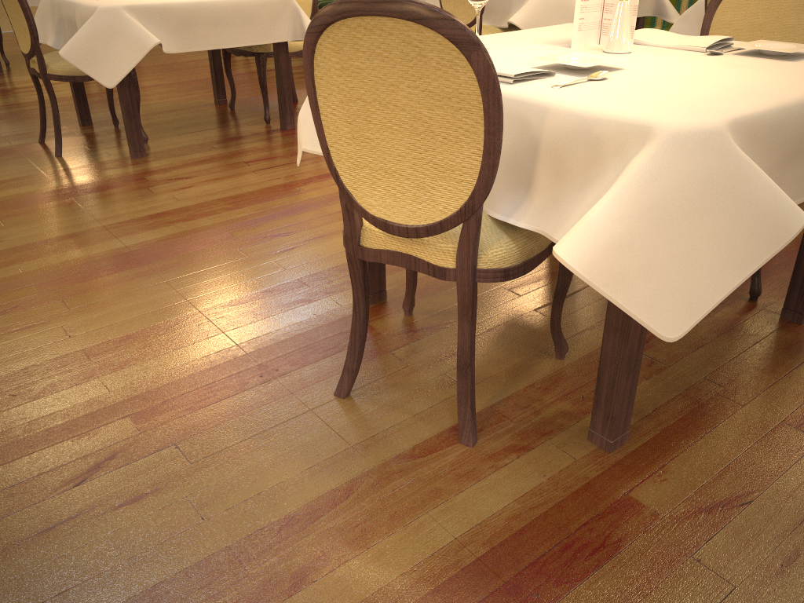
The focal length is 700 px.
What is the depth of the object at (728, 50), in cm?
185.5
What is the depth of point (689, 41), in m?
1.960
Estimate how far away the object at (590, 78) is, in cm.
151.1
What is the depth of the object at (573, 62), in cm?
166.1
